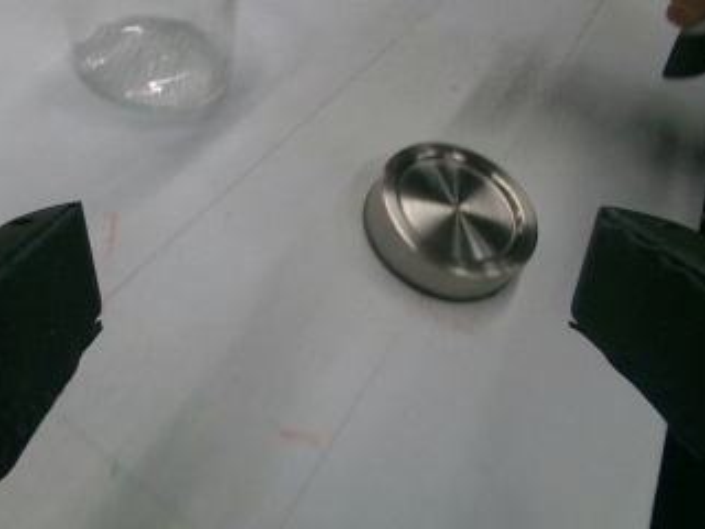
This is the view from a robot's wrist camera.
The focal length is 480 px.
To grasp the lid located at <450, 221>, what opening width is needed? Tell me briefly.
Looks like 6.8 cm.
